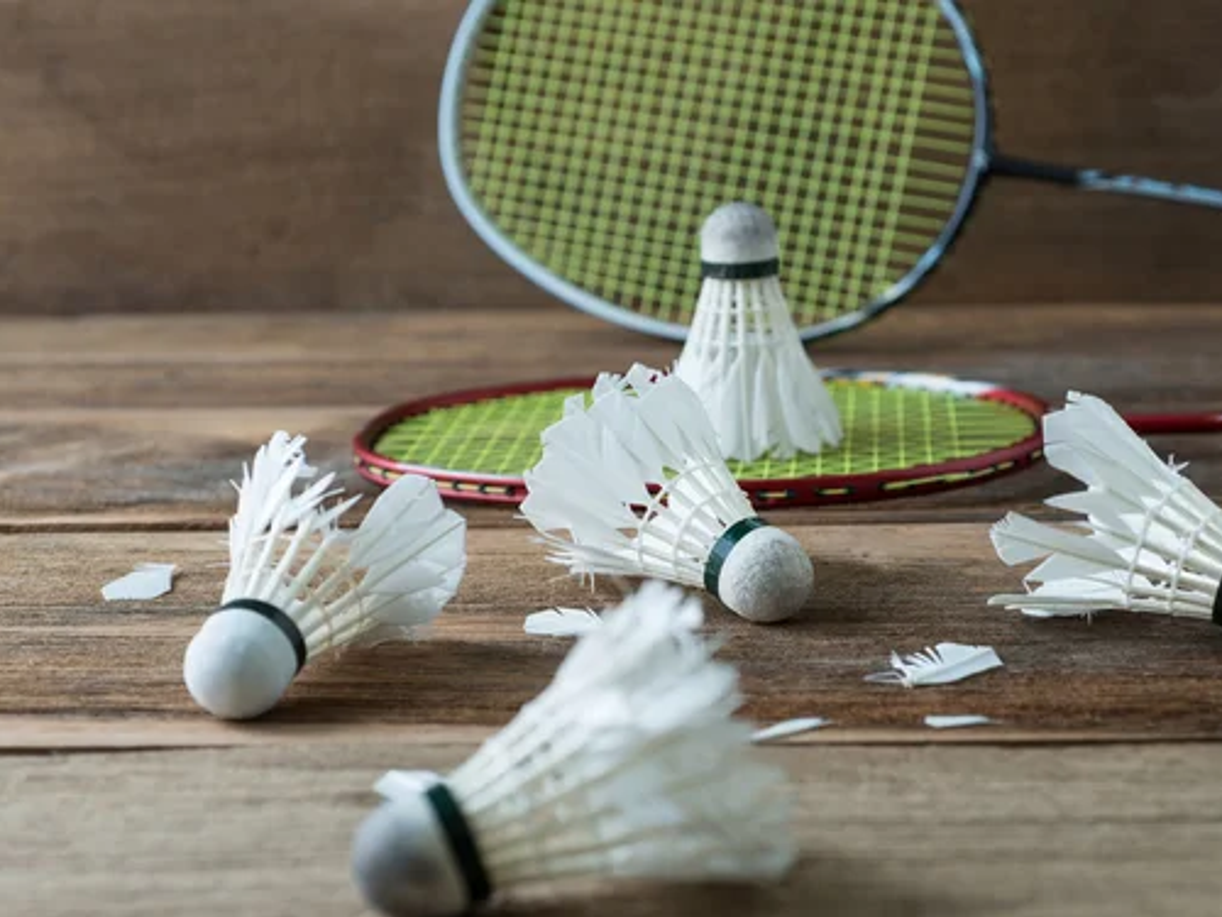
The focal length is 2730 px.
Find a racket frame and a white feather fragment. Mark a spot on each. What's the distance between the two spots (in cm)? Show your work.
Racket frame: pixel (753, 487), depth: about 81.9 cm
White feather fragment: pixel (937, 666), depth: about 70.5 cm
Offset across the image: about 6.5 cm
Depth offset = 81.9 - 70.5 = 11.4 cm
Straight-line distance = sqrt(offset across the image^2 + depth offset^2) = sqrt(6.5^2 + 11.4^2) = 13.1 cm
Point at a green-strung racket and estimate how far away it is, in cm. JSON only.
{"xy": [854, 470], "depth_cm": 86.5}
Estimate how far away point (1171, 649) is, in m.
0.71
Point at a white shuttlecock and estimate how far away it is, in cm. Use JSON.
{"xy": [590, 783], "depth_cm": 58.8}
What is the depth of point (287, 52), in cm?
120.0
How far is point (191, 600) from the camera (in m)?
0.77
